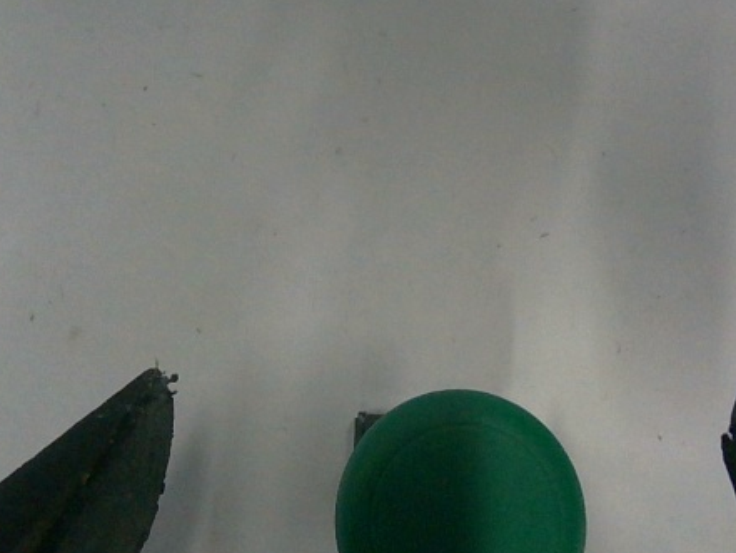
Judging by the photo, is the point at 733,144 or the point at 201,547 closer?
the point at 201,547

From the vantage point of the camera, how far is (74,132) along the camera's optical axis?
0.636ft

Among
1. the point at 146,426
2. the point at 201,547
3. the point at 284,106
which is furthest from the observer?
the point at 284,106

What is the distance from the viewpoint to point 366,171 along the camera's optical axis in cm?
19.2

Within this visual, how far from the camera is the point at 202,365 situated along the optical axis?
0.180 m

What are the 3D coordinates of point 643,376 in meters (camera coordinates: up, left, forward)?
(-0.027, -0.075, 0.181)

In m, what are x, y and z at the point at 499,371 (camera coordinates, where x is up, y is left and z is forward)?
(-0.026, -0.036, 0.180)

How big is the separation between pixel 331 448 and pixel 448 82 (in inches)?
4.39

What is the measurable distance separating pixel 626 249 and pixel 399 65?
0.087m

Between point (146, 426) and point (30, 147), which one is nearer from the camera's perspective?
point (146, 426)

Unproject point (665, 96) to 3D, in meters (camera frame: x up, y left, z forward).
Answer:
(0.056, -0.092, 0.201)

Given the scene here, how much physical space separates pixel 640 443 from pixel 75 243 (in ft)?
0.534

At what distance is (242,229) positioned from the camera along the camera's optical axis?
0.188 m

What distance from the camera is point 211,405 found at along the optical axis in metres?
0.178

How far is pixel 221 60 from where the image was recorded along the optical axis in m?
0.199

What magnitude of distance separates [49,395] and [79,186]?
0.058 meters

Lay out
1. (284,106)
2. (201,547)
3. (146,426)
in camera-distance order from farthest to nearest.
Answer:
(284,106) > (201,547) > (146,426)

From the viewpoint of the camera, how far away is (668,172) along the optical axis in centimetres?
19.5

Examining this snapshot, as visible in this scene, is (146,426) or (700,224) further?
(700,224)

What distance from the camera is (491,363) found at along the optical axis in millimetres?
180

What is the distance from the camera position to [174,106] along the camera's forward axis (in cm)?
19.6

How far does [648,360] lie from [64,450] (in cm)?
15.2

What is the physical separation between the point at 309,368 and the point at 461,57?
10.4cm
